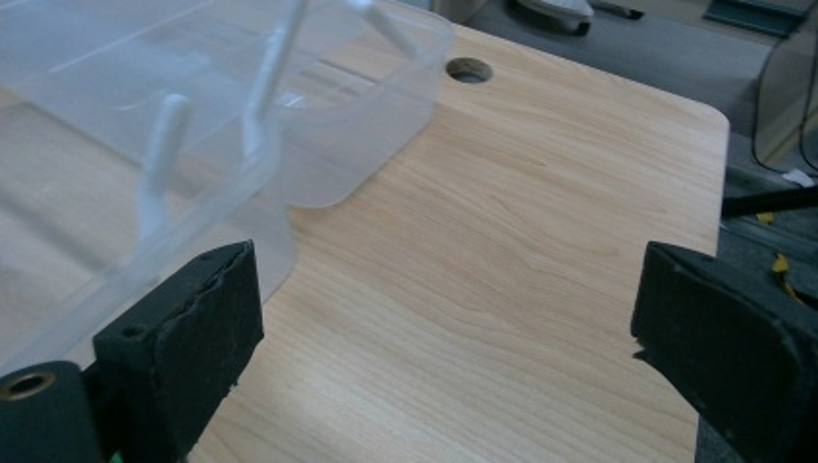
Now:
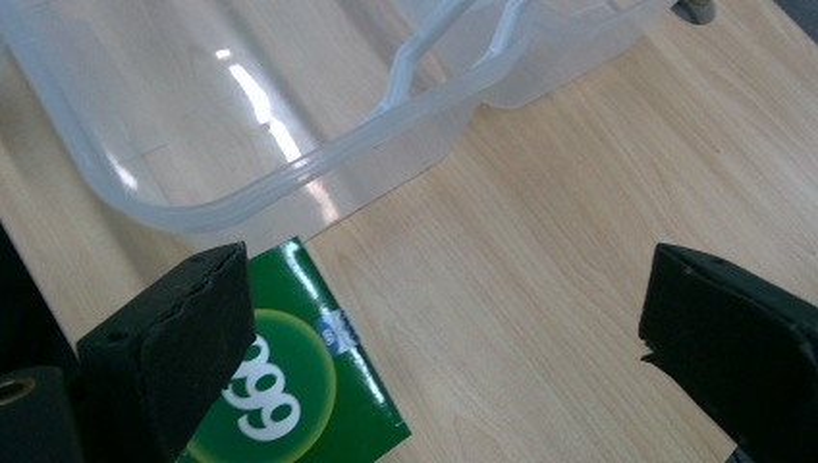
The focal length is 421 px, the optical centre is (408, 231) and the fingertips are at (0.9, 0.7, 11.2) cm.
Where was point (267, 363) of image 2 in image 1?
out of view
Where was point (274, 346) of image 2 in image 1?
out of view
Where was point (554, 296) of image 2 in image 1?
[446, 355]
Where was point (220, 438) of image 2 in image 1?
out of view
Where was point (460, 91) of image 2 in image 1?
[225, 201]
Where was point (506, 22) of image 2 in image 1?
[250, 130]
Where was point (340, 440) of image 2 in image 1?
out of view
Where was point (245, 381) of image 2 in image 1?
out of view
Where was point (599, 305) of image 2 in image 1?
[495, 344]
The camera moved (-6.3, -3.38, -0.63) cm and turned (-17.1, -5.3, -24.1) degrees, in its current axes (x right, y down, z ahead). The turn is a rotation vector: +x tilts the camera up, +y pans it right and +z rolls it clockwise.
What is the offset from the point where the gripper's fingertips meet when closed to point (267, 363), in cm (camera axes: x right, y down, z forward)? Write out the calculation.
In image 1: out of view, so can't triangulate
Estimated depth ≈ 14.6 cm
Right of the camera = (x - centre x) * depth / focal length = (267 - 408) * 14.6 / 421 = -4.9 cm
Down from the camera = (y - centre y) * depth / focal length = (363 - 231) * 14.6 / 421 = 4.6 cm
From the fingertips = (right, down, depth) - fingertips = (-4.9, 4.6, 14.6) - (0.9, 0.7, 11.2) = (-5.8, 3.9, 3.4) cm
Between the fingers? no
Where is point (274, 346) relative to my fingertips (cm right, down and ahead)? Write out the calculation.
In image 1: out of view, so can't triangulate
Estimated depth ≈ 14.9 cm
Right of the camera = (x - centre x) * depth / focal length = (274 - 408) * 14.9 / 421 = -4.7 cm
Down from the camera = (y - centre y) * depth / focal length = (346 - 231) * 14.9 / 421 = 4.1 cm
From the fingertips = (right, down, depth) - fingertips = (-4.7, 4.1, 14.9) - (0.9, 0.7, 11.2) = (-5.6, 3.4, 3.7) cm
Between the fingers? no
